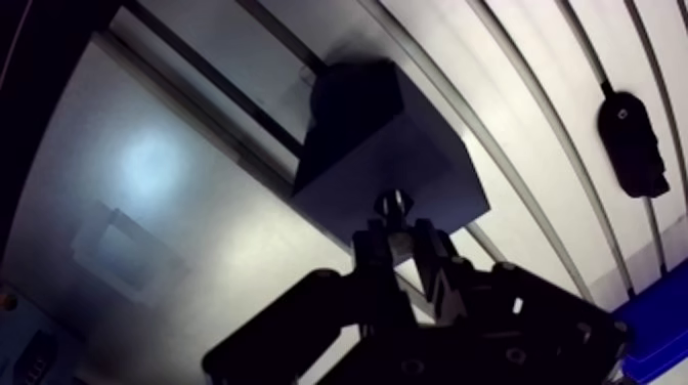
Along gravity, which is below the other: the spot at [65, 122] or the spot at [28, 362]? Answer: the spot at [65, 122]
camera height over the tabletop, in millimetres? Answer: 226 mm
